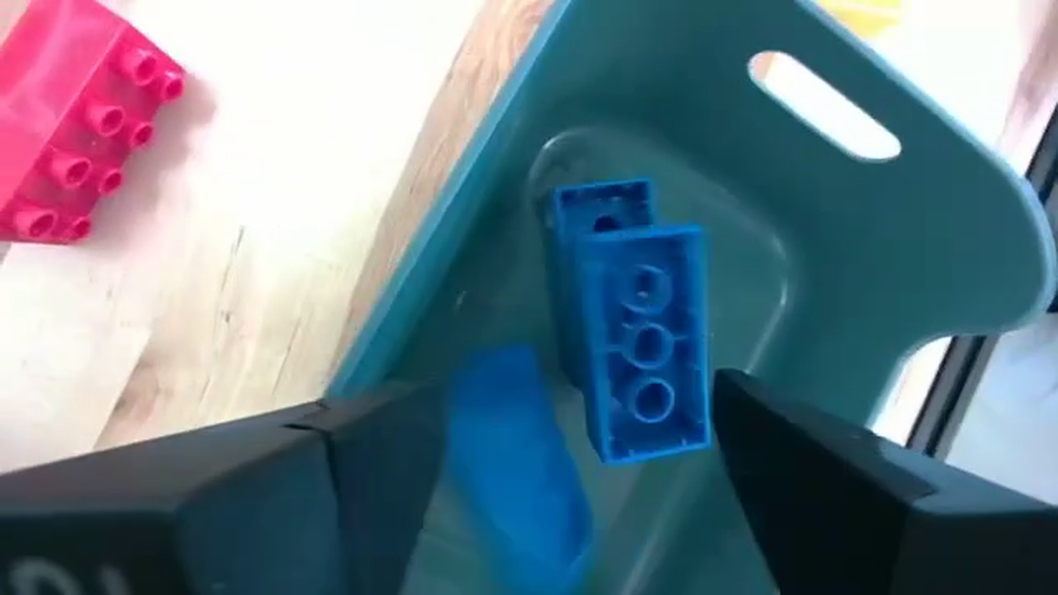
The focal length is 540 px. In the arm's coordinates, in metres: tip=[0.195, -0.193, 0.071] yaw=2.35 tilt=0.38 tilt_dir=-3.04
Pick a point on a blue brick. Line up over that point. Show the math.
Blue brick: at (642, 337)
Going straight down, the gripper lands at: (514, 350)
Error right in the picture ≈ 0.028 m
Error up in the picture ≈ 0.007 m
Picture right, in the arm's axes = (cos(yaw), sin(yaw)) = (cos(2.35), sin(2.35)) = (-0.703, 0.711)
Picture up, in the arm's axes = (-sin(yaw), cos(yaw)) = (-0.711, -0.703)
Move = error right * picture right + error up * picture up = 0.028 * (-0.703, 0.711) + 0.007 * (-0.711, -0.703) = (-0.025, 0.015) m
New position = tip + move = (0.195, -0.193) + (-0.025, 0.015) = (0.170, -0.178) m
Length of the move = sqrt((-0.025)^2 + 0.015^2) = 0.029 m
Lined up before the move (within 0.02 m)? 0.029 >= 0.02, so no
